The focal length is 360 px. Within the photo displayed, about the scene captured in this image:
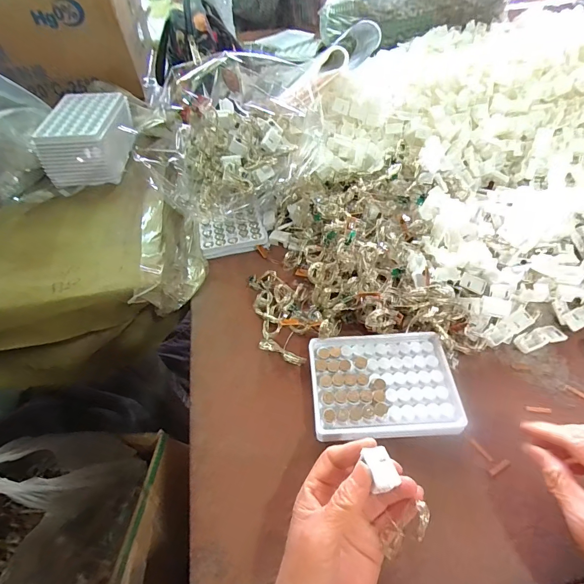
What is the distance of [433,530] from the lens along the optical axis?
0.28m

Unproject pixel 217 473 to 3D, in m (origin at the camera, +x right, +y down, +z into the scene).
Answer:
(-0.066, 0.161, 0.317)

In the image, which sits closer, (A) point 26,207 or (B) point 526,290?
(B) point 526,290

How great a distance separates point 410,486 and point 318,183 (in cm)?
39.4

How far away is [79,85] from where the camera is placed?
69.0cm

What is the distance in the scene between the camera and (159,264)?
41.9cm

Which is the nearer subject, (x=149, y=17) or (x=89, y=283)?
(x=89, y=283)

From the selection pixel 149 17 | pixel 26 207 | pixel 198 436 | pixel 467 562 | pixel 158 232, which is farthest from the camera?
pixel 149 17

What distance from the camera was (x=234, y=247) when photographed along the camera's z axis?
0.48 m

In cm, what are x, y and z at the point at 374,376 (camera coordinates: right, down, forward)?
(7.9, 8.0, 34.0)

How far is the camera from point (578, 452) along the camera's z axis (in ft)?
0.80

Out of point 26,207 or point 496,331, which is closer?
point 496,331

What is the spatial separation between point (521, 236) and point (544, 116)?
25.1 centimetres

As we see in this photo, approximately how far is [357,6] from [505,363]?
31.50 inches

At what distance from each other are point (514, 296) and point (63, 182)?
63.4 cm

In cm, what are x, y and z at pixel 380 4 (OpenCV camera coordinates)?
(18.8, -61.1, 75.8)

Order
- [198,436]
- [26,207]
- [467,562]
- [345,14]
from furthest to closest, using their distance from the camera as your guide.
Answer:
1. [345,14]
2. [26,207]
3. [198,436]
4. [467,562]

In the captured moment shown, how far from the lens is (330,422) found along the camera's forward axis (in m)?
0.32

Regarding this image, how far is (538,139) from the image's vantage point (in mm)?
513

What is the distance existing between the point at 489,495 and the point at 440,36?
0.81 metres

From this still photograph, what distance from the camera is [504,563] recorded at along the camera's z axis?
0.27 m

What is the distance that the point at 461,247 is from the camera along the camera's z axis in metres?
0.42

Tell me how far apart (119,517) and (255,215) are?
50.6 centimetres
